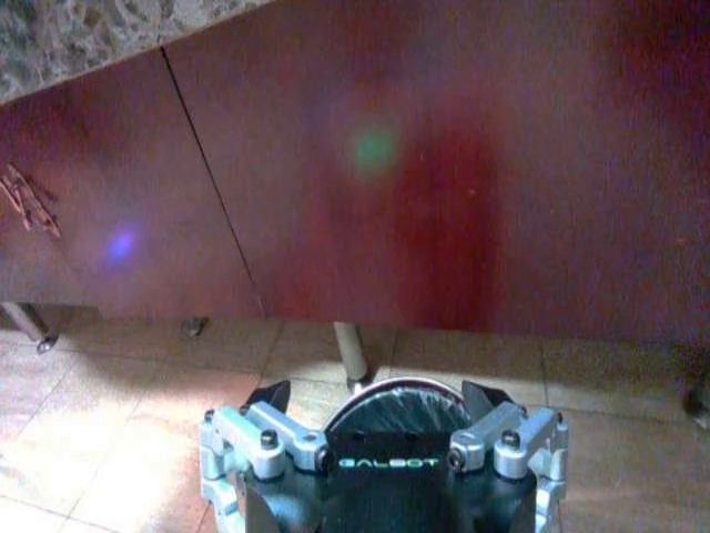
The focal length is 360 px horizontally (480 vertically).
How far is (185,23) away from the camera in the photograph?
0.340 metres

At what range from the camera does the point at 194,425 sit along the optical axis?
0.846m
